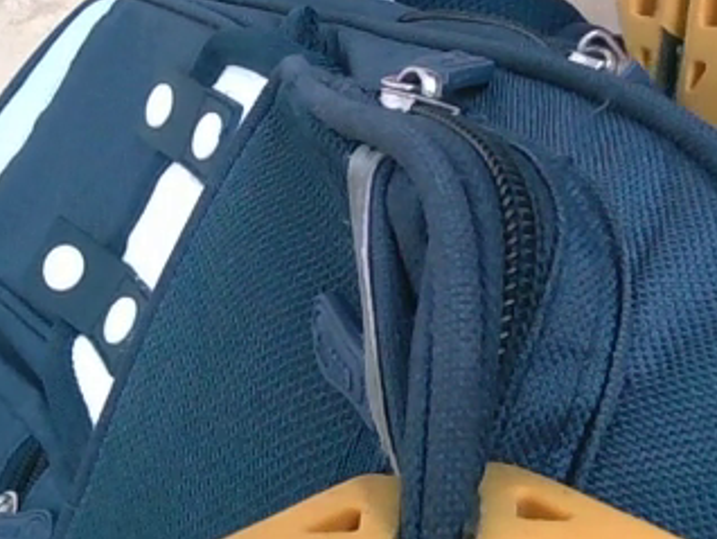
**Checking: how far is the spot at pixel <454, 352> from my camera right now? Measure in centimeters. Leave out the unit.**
8.1

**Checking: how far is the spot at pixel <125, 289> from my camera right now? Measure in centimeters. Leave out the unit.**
26.8

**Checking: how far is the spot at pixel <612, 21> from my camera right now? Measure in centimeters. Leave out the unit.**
36.0

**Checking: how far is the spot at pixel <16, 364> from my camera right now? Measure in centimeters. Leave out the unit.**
29.8

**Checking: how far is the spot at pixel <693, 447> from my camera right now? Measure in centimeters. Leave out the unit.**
9.3

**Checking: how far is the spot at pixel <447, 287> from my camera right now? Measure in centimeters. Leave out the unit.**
8.4

